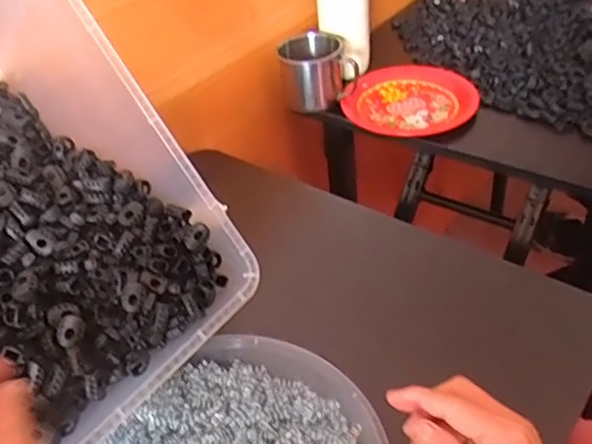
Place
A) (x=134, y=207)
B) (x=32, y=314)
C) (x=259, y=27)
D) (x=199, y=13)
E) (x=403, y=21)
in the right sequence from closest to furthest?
(x=32, y=314)
(x=134, y=207)
(x=199, y=13)
(x=259, y=27)
(x=403, y=21)

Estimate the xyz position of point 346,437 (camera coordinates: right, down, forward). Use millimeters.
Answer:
(35, 149, 410)

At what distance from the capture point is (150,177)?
0.476 meters

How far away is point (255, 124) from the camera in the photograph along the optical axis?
2.823 ft

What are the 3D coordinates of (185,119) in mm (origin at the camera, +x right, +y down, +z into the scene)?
(-155, -144, 832)

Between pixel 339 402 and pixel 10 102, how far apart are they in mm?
369

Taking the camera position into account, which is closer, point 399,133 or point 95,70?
point 95,70

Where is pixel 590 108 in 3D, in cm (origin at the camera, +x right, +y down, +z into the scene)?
(35.2, -13.6, 70.9)

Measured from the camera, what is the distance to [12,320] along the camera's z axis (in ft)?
1.320

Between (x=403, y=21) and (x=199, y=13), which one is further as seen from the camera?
(x=403, y=21)

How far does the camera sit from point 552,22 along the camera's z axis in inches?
35.07

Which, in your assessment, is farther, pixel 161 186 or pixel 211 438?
pixel 161 186

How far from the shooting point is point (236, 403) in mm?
439

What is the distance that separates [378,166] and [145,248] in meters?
0.977

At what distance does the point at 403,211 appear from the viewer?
908mm

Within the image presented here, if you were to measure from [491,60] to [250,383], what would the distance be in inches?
22.79

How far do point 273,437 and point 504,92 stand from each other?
0.549 m

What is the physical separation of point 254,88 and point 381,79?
0.598ft

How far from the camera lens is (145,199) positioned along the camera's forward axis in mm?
480

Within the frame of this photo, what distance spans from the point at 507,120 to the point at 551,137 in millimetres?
59

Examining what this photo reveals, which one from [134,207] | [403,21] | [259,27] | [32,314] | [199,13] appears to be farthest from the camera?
[403,21]

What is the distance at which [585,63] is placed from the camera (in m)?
0.805

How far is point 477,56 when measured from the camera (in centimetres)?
82.1
